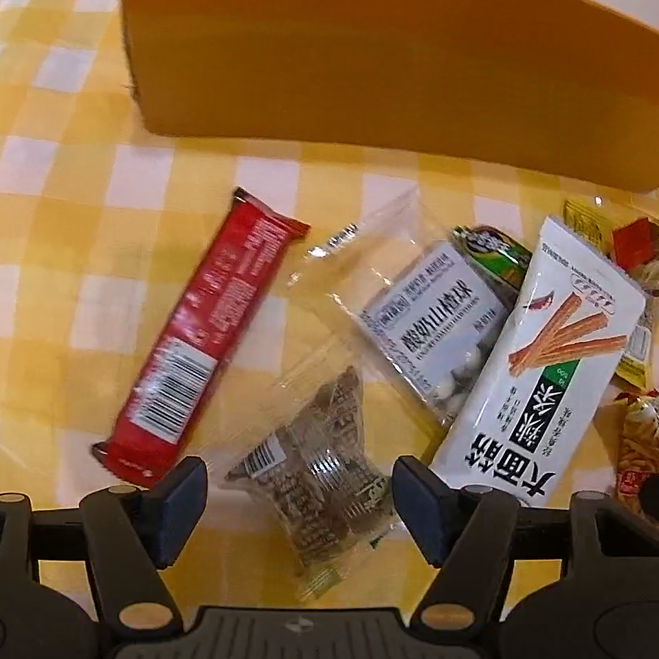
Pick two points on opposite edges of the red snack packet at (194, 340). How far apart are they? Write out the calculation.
True size ≈ 2.7 cm
Endpoints: (166, 324), (228, 360)
Size in pixels = √((228 - 166)² + (360 - 324)²) = 72 px
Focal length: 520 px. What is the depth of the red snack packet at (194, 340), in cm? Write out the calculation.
Distance from the camera = focal length · true size / size in pixels = 520 · 2.7 / 72 = 19.5 cm
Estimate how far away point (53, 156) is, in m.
0.206
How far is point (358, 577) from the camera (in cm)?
19.3
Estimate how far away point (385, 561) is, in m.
0.195
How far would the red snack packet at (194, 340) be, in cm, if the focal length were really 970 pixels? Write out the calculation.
Distance from the camera = focal length · true size / size in pixels = 970 · 2.7 / 72 = 36.4 cm
